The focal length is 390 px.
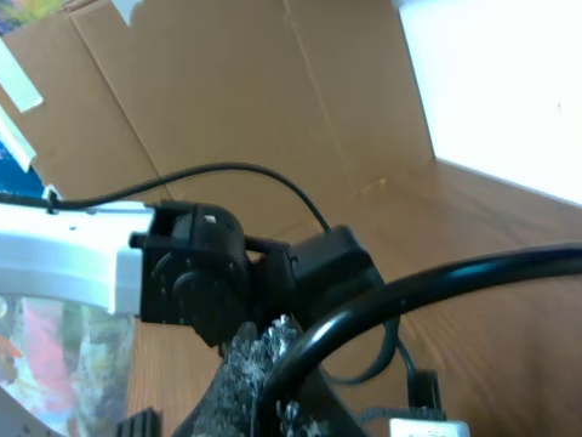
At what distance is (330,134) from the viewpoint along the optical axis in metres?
0.875

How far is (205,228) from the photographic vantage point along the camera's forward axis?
0.778 ft

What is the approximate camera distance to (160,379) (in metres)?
0.652

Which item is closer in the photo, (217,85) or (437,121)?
(217,85)

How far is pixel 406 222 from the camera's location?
79.1 centimetres

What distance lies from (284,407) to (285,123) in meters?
0.812

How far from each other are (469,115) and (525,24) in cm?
21.6

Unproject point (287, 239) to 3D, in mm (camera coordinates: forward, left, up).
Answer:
(895, 9, -48)

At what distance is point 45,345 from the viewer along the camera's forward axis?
2.997ft

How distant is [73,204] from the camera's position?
0.741ft

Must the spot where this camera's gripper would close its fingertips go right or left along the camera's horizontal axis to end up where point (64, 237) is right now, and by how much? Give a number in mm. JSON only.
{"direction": "left", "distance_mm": 112}

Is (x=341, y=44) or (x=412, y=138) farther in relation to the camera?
(x=412, y=138)

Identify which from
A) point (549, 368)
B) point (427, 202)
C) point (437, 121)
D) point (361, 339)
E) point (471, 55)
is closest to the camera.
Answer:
point (549, 368)

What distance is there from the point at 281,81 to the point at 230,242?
637mm

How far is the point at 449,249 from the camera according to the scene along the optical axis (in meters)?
0.678

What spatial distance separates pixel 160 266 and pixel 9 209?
0.091 meters

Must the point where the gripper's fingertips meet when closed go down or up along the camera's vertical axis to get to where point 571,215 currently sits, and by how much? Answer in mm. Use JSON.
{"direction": "up", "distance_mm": 39}

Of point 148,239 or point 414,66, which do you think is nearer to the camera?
point 148,239

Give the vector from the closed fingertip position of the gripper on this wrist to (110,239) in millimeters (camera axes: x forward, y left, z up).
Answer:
(111, 90, 23)

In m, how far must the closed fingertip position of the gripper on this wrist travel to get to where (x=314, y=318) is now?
0.172

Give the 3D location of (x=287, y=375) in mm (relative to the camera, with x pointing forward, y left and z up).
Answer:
(68, 1, -27)

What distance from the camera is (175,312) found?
0.220 metres

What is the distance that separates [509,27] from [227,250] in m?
0.609

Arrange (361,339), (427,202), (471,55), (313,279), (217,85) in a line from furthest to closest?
(427,202) > (217,85) > (471,55) > (361,339) > (313,279)

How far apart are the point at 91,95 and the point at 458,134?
0.746 m

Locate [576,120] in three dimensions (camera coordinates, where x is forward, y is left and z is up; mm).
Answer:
(592, -407, 140)

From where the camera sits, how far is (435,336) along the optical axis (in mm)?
539
